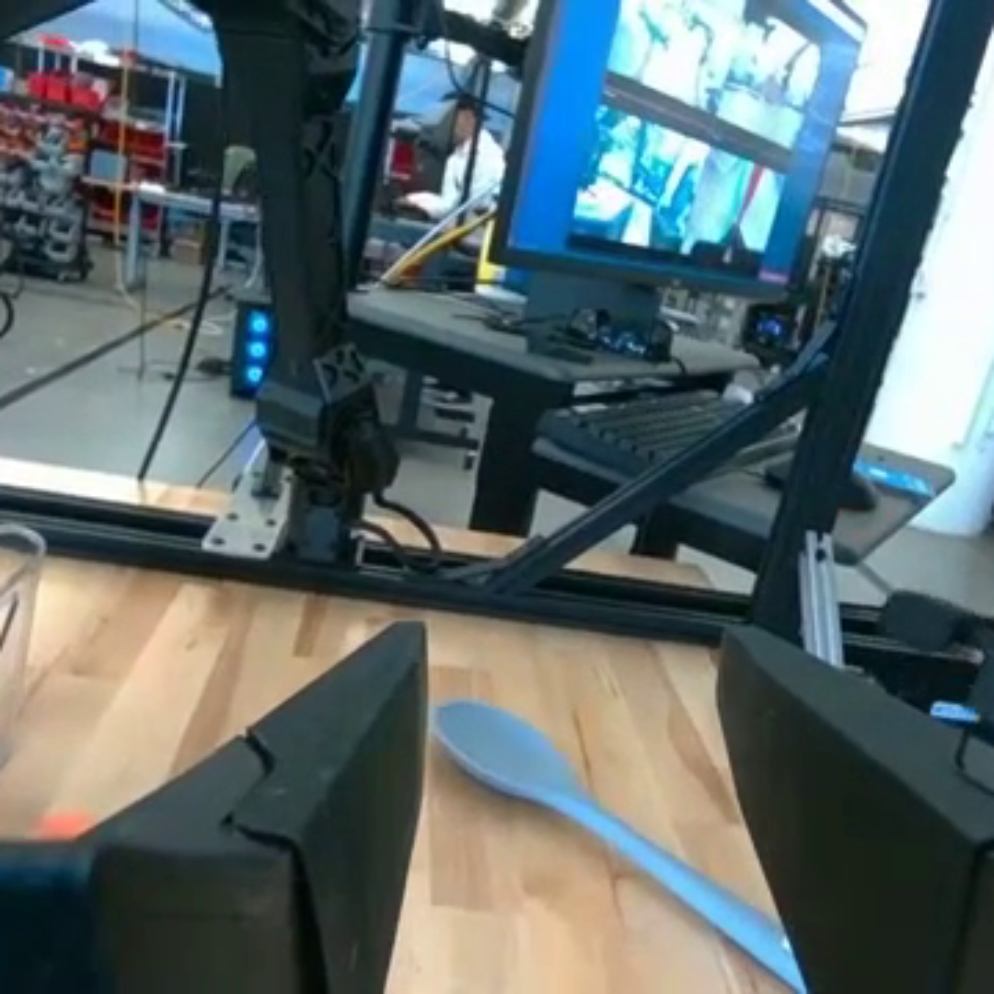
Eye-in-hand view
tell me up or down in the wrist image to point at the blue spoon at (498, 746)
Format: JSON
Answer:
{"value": "down"}
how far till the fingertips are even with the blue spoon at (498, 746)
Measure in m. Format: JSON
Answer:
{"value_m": 0.319}
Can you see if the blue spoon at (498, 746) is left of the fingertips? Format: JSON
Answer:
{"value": true}
